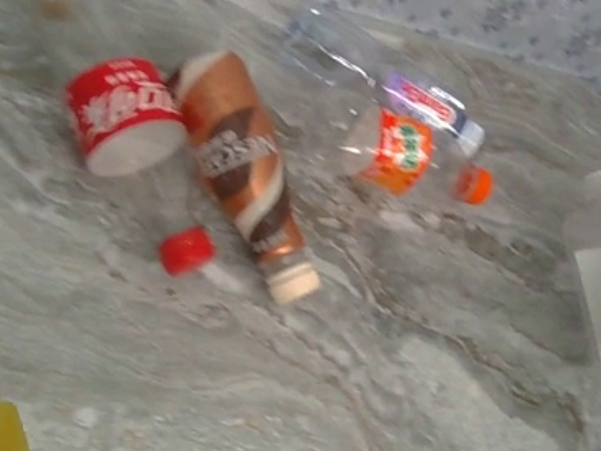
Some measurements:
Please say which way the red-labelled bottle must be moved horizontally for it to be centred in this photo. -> right
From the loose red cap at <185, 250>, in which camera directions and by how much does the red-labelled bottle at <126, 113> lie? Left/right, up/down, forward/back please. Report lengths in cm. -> left by 3.4 centimeters; up by 7.8 centimeters; forward by 0.3 centimeters
